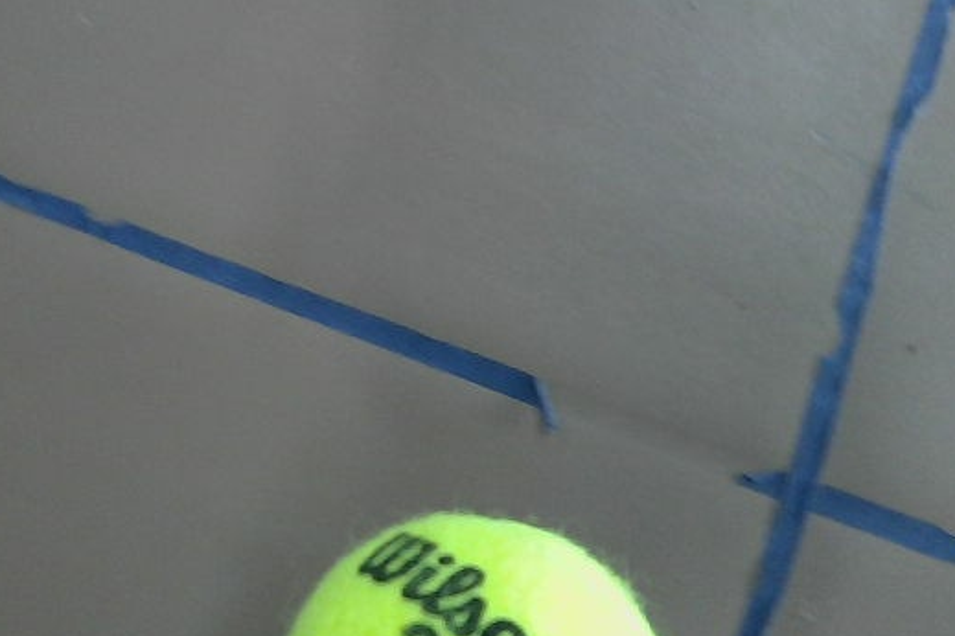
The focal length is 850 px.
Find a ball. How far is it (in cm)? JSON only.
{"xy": [449, 601], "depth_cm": 12.8}
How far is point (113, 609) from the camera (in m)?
0.304
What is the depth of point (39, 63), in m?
0.344
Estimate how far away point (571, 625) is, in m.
0.126
